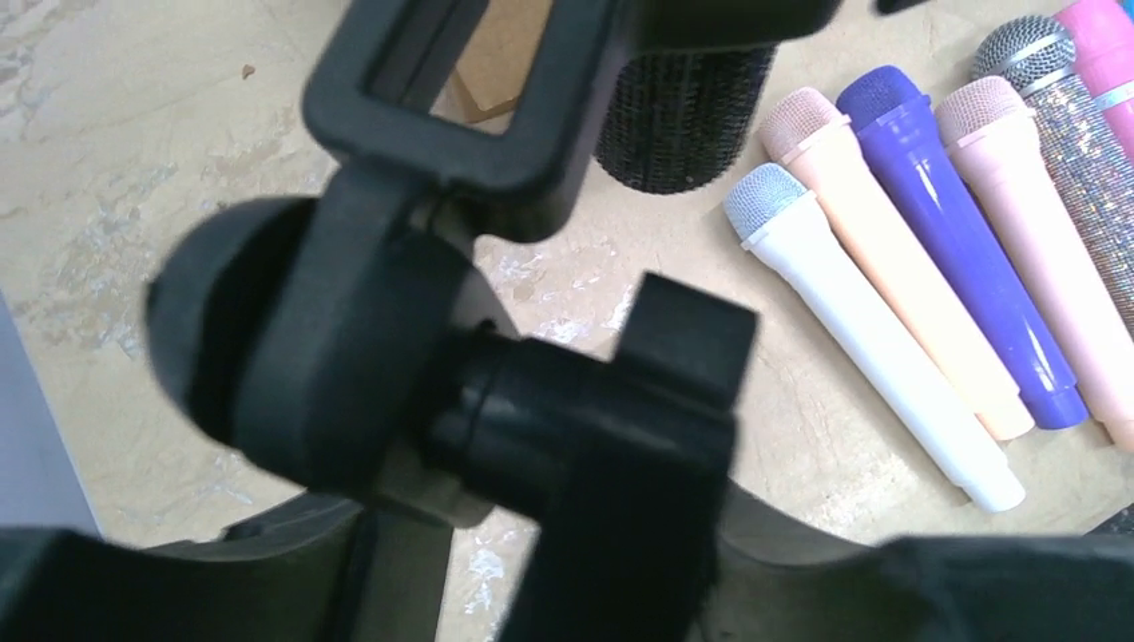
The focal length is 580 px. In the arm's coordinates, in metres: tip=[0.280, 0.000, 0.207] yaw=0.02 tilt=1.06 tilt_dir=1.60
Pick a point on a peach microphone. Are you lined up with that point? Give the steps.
Peach microphone: pixel (986, 119)
Spot straight below the gripper: (545, 418)
Gap right in the picture ≈ 0.245 m
Gap up in the picture ≈ 0.183 m
Picture right, in the arm's axes = (cos(yaw), sin(yaw)) = (cos(0.02), sin(0.02)) = (1.000, 0.020)
Picture up, in the arm's axes = (-sin(yaw), cos(yaw)) = (-0.020, 1.000)
Move = gap right × picture right + gap up × picture up = 0.245 × (1.000, 0.020) + 0.183 × (-0.020, 1.000) = (0.241, 0.188) m
New position = tip + move = (0.280, 0.000) + (0.241, 0.188) = (0.521, 0.188) m
Length of the move = √(0.241² + 0.188²) = 0.306 m
Lined up (within 0.02 m)? 0.306 ≥ 0.02, so no
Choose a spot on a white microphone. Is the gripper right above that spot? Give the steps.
White microphone: pixel (773, 210)
Spot straight below the gripper: (545, 418)
Gap right in the picture ≈ 0.117 m
Gap up in the picture ≈ 0.125 m
Picture right, in the arm's axes = (cos(yaw), sin(yaw)) = (cos(0.02), sin(0.02)) = (1.000, 0.020)
Picture up, in the arm's axes = (-sin(yaw), cos(yaw)) = (-0.020, 1.000)
Move = gap right × picture right + gap up × picture up = 0.117 × (1.000, 0.020) + 0.125 × (-0.020, 1.000) = (0.115, 0.127) m
New position = tip + move = (0.280, 0.000) + (0.115, 0.127) = (0.395, 0.127) m
Length of the move = √(0.115² + 0.127²) = 0.171 m
Lined up (within 0.02 m)? 0.171 ≥ 0.02, so no
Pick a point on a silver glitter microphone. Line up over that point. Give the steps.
Silver glitter microphone: pixel (1026, 52)
Spot straight below the gripper: (545, 418)
Gap right in the picture ≈ 0.273 m
Gap up in the picture ≈ 0.226 m
Picture right, in the arm's axes = (cos(yaw), sin(yaw)) = (cos(0.02), sin(0.02)) = (1.000, 0.020)
Picture up, in the arm's axes = (-sin(yaw), cos(yaw)) = (-0.020, 1.000)
Move = gap right × picture right + gap up × picture up = 0.273 × (1.000, 0.020) + 0.226 × (-0.020, 1.000) = (0.268, 0.231) m
New position = tip + move = (0.280, 0.000) + (0.268, 0.231) = (0.548, 0.231) m
Length of the move = √(0.268² + 0.231²) = 0.354 m
Already lined up (within 0.02 m)? 0.354 ≥ 0.02, so no
